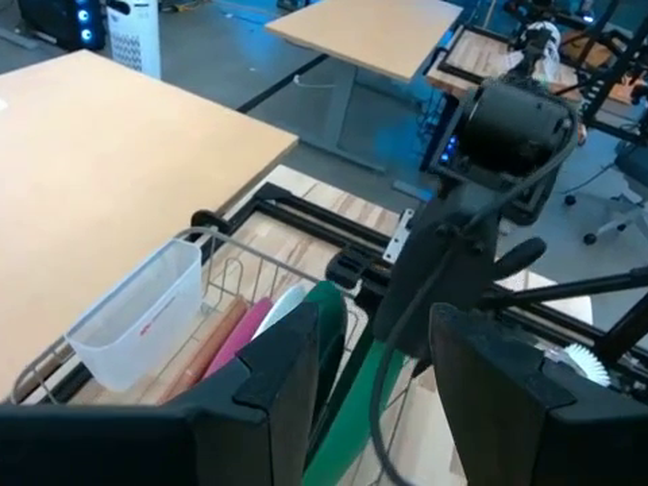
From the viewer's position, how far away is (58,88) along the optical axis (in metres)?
1.156

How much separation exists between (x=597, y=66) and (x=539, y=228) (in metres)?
1.061

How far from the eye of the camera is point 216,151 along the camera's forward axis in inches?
42.25

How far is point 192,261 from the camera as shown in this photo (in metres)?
0.622

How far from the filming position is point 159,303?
0.541 m

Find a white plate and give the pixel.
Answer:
(286,309)

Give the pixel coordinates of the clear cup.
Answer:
[141, 317]

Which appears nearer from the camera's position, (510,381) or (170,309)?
(510,381)

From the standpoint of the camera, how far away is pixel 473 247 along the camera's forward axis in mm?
272

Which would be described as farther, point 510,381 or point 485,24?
point 485,24

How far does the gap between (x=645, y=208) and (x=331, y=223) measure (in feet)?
10.400

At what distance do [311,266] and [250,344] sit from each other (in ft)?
2.503

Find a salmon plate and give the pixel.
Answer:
(207,347)

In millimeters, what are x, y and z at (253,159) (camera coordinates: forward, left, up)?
(1079, 173, 204)

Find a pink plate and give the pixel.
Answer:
(243, 336)

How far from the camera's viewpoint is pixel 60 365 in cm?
60.5

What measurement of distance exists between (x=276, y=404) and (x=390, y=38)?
2467 millimetres

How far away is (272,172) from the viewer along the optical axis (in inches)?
40.41

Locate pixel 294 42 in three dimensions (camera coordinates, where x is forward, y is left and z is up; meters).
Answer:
(2.012, 0.132, 0.921)

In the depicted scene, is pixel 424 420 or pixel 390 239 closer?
pixel 424 420

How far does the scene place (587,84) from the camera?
2483 millimetres
